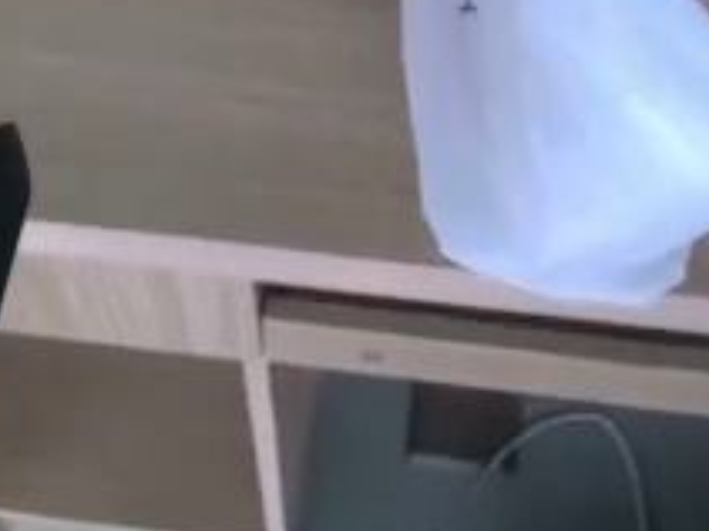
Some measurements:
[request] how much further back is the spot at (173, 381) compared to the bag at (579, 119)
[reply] 70 cm
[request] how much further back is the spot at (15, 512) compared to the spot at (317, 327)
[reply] 45 cm
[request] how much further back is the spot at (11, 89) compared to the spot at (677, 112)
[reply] 16 cm
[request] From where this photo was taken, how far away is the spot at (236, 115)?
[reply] 48 cm
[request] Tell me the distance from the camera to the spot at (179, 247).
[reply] 45 cm
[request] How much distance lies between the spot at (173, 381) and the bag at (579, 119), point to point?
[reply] 76 cm
